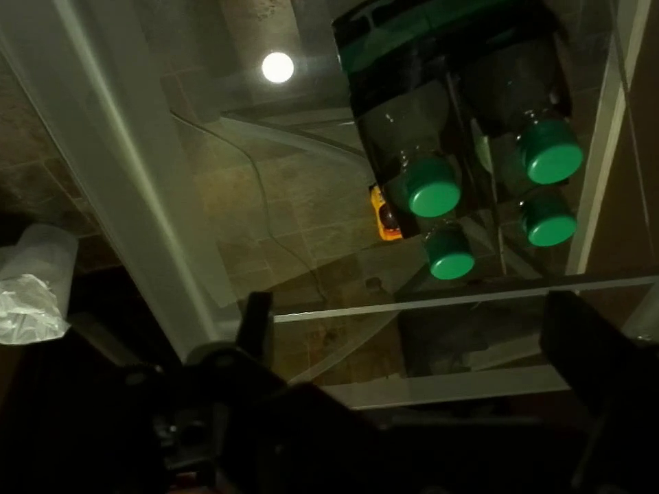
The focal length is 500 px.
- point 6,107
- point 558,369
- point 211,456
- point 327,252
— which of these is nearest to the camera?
point 211,456

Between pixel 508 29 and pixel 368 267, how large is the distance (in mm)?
372

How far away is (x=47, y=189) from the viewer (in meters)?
1.45

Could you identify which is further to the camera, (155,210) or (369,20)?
(155,210)

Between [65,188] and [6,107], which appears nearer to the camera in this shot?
[6,107]

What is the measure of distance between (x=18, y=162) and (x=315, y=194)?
122.4cm

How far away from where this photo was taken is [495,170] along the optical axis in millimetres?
265

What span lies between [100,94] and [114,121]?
0.082 feet

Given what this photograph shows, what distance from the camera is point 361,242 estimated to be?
0.55 metres

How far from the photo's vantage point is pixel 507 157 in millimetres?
258

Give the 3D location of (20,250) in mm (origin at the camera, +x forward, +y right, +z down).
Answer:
(1477, -921, 10)

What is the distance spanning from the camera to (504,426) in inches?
3.79

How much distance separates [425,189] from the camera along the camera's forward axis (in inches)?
9.50

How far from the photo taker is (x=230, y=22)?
363mm

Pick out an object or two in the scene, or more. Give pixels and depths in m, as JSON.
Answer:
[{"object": "caps", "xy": [550, 161], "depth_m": 0.230}]

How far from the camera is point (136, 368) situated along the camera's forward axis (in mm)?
107

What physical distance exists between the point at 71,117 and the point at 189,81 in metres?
0.10

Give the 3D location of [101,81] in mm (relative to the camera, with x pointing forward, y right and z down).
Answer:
(383, -175, -127)
